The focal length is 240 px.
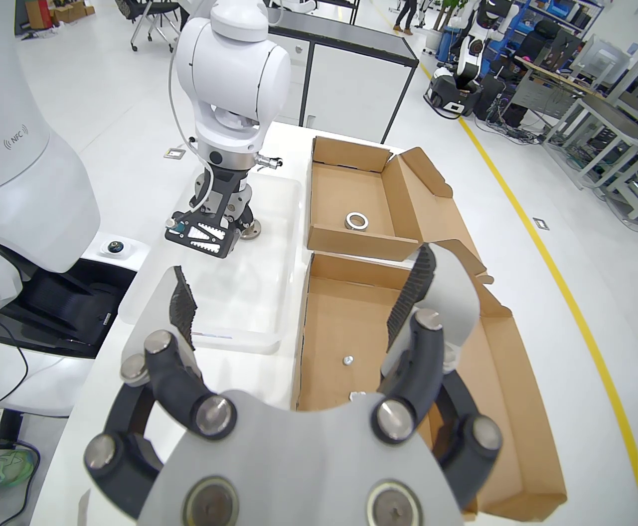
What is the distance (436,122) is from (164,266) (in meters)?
3.367

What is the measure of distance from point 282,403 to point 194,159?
5.988ft

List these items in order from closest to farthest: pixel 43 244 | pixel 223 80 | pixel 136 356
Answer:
pixel 136 356, pixel 223 80, pixel 43 244

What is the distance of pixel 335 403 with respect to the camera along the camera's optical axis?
331mm

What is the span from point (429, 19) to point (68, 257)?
6.647 m

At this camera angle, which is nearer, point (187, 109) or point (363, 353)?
point (363, 353)

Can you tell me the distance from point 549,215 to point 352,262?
276.2 cm

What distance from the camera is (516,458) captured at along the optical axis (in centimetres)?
34.6

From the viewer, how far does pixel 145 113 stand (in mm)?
1960

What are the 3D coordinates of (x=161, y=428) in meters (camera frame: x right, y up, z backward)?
(-0.179, -0.215, -0.288)

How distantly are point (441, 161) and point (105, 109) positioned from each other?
9.919 ft

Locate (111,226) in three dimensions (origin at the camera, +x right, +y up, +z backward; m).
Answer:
(-1.069, 0.158, -1.300)

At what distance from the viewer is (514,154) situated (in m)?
2.657

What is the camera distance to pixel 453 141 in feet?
8.320

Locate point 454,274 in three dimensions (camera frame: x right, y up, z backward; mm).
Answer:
(56, -7, -87)

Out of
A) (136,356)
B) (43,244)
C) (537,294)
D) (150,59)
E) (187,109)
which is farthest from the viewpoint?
(150,59)

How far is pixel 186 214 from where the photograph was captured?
264mm

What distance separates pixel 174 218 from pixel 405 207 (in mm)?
463

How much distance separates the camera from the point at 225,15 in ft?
0.633

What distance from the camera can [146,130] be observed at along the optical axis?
1.829 m

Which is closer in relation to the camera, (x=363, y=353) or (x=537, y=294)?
(x=363, y=353)

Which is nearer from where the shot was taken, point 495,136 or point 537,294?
point 537,294

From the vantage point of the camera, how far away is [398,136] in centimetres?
235.1
